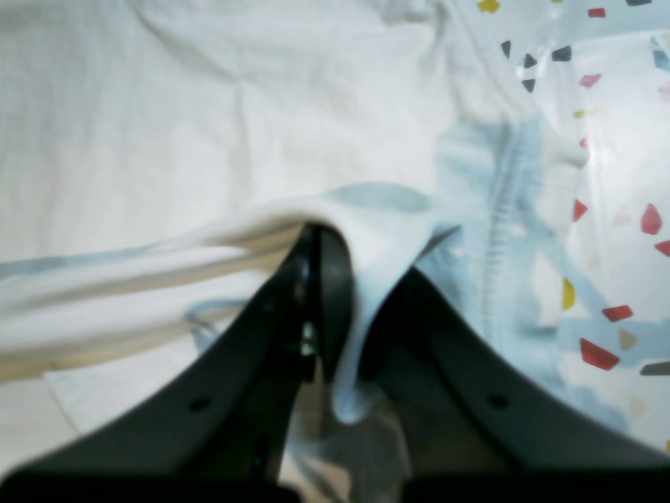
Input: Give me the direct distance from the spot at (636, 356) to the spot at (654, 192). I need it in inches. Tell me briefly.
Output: The distance of the spot at (636, 356) from the spot at (654, 192) is about 2.5 inches.
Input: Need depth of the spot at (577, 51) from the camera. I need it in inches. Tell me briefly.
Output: Seen from the camera, the spot at (577, 51) lies at a depth of 6.3 inches.
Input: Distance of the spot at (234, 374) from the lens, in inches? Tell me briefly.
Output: The depth of the spot at (234, 374) is 2.5 inches.
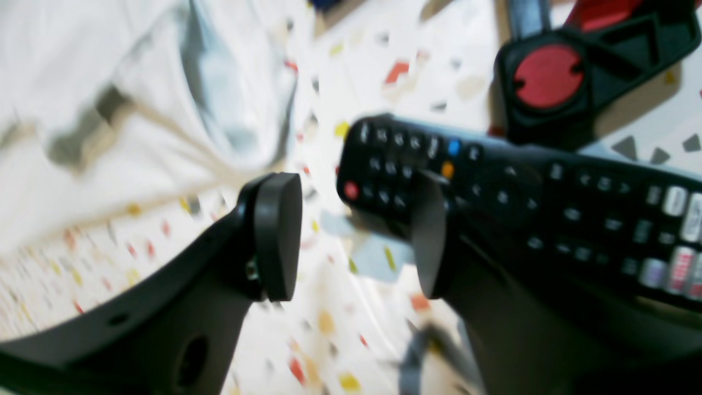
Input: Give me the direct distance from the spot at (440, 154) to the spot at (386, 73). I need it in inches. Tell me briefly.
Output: The distance of the spot at (440, 154) from the spot at (386, 73) is about 2.5 inches.
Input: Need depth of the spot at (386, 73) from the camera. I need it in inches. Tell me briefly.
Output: Seen from the camera, the spot at (386, 73) lies at a depth of 6.7 inches.
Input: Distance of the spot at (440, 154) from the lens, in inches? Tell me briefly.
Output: The depth of the spot at (440, 154) is 5.4 inches.
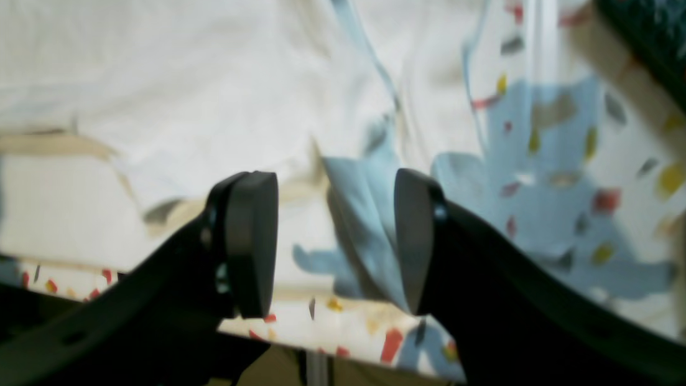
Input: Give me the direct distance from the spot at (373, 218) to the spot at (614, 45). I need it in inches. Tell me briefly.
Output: The distance of the spot at (373, 218) from the spot at (614, 45) is about 5.9 inches.
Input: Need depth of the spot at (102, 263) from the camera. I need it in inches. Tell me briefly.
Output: Seen from the camera, the spot at (102, 263) lies at a depth of 9.9 inches.
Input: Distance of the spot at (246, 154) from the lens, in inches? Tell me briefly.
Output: The depth of the spot at (246, 154) is 8.8 inches.
